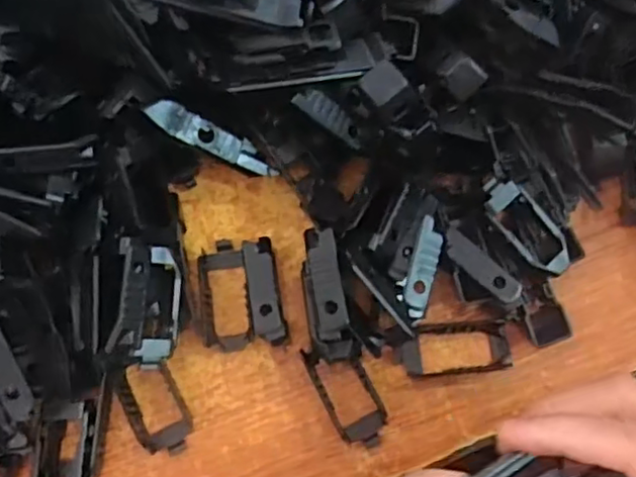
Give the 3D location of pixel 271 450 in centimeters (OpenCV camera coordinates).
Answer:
(-2.0, 9.2, 28.5)

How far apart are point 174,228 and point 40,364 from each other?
7.9 cm

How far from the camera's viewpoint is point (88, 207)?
29.6 cm

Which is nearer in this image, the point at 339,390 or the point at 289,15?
the point at 289,15

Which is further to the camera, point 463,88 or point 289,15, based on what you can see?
point 463,88

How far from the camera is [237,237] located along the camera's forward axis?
31.2 centimetres

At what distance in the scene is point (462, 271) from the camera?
0.28 m

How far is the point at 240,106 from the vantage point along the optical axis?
29.7cm

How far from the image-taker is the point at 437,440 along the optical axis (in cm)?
28.4

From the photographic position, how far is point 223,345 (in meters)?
0.30

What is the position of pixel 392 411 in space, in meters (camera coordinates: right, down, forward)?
(0.033, 0.076, 0.286)

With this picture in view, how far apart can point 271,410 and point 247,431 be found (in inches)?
0.53

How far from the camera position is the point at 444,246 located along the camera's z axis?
0.29m

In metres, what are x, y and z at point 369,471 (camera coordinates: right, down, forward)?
(0.022, 0.100, 0.280)

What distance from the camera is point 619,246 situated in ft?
1.00

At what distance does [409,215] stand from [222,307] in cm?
9.4

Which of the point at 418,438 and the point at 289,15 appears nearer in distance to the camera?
the point at 289,15

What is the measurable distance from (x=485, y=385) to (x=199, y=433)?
0.13m

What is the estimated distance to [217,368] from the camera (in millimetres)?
296

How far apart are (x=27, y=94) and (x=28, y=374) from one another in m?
0.12

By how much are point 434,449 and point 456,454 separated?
0.033 ft
